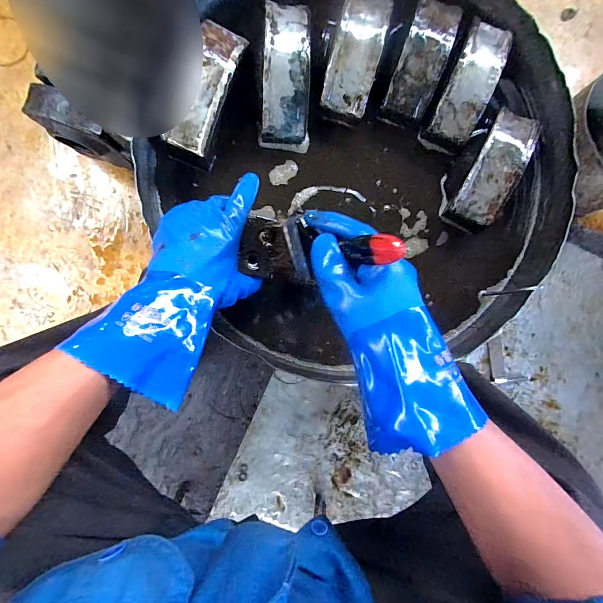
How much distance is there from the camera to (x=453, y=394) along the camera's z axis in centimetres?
27.0

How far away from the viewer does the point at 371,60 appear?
0.420m

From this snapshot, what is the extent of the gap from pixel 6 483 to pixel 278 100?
47.3 cm

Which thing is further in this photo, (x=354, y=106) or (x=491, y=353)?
(x=491, y=353)

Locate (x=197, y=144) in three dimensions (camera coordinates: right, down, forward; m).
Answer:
(-0.132, -0.200, 0.414)

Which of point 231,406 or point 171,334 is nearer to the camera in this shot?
point 171,334

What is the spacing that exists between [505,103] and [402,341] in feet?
1.580

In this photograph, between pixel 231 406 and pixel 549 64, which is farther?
pixel 231 406

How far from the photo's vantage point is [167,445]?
0.791 meters

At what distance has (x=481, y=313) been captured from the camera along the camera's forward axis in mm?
485

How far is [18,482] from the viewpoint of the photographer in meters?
0.249

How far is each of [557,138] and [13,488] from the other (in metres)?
0.712

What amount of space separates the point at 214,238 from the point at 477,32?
1.434 feet

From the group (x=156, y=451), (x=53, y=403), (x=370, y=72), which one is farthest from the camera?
(x=156, y=451)

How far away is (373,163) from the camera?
1.566 feet

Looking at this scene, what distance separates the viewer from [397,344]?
27.0 cm

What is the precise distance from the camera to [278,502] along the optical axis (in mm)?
814

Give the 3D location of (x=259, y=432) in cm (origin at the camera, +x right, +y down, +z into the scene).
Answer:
(-10.2, 32.0, 79.8)

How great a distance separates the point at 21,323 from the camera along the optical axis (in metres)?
0.796

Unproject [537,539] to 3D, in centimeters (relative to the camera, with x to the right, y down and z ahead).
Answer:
(16.8, 16.9, 23.0)

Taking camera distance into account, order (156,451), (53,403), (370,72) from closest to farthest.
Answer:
1. (53,403)
2. (370,72)
3. (156,451)

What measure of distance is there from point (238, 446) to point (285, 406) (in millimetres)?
150

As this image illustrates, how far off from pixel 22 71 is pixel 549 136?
113.9cm
